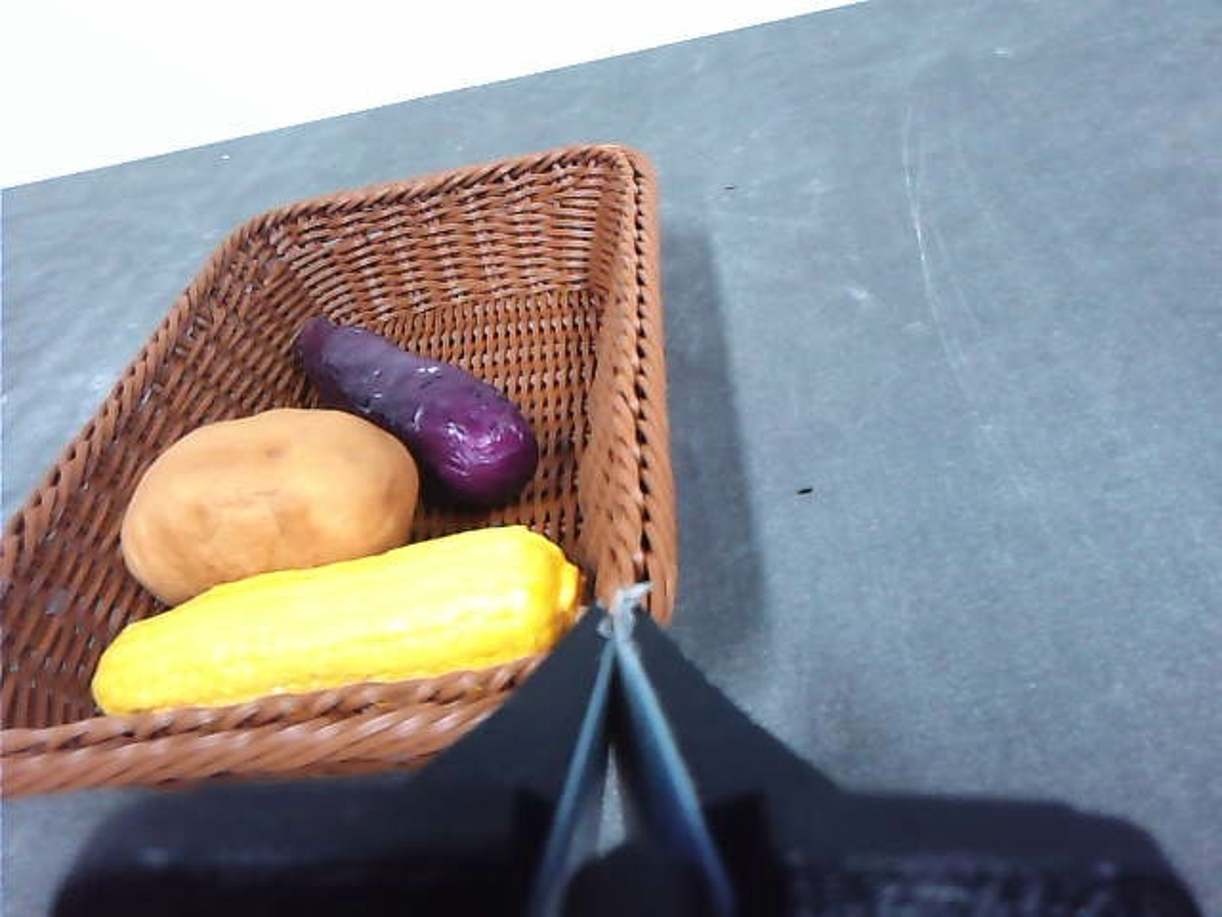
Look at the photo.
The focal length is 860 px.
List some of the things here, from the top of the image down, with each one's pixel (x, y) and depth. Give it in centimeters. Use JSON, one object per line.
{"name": "brown wicker basket", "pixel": [537, 276], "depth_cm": 40.0}
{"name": "purple eggplant", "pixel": [468, 440], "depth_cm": 26.9}
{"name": "brown potato", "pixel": [272, 490], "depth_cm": 23.5}
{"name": "yellow corn cob", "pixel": [489, 597], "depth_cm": 21.3}

